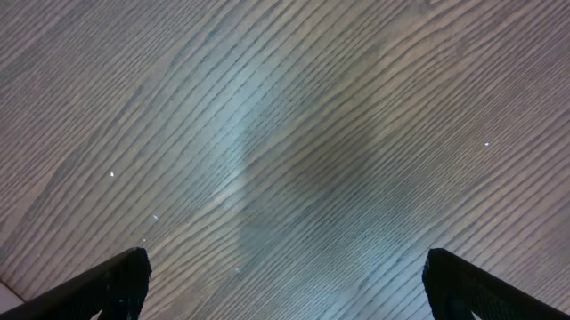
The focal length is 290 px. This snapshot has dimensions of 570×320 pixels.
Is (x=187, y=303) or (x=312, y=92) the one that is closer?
(x=312, y=92)

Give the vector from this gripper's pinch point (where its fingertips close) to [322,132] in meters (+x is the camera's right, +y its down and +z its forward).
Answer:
(0.038, -0.060, 0.174)

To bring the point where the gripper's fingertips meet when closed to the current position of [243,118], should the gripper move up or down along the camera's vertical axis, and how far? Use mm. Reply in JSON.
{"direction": "up", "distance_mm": 72}

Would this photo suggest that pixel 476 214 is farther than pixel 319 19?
Yes

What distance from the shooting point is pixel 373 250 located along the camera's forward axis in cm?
28.3

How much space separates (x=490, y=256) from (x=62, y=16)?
1.521 feet

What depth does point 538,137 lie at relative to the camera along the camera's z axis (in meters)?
0.271

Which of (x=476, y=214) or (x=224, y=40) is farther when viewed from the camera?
(x=476, y=214)

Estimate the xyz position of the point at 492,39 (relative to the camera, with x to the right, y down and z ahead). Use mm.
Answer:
(191, -109, 260)

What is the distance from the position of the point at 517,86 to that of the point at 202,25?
29.5cm

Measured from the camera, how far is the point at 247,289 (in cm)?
28.8

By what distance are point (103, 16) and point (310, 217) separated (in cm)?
26.4

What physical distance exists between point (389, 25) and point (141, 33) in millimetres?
224

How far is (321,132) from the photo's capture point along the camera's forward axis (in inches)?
10.60

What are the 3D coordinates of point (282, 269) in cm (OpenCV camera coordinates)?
(0.0, 11.0, 28.5)

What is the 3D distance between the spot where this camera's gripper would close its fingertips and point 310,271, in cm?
20.8

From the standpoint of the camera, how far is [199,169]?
0.898 ft

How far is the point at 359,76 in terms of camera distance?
0.864 feet

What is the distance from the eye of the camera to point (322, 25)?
0.258 m

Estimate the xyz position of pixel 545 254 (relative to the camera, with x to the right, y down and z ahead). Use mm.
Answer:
(261, 95, 285)

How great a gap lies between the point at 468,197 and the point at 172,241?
291 mm

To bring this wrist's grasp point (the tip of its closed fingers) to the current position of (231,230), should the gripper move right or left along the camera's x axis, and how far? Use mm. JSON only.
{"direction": "left", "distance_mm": 50}

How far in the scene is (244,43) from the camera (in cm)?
26.0

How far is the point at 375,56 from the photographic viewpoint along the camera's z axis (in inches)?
10.29

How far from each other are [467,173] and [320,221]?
148mm
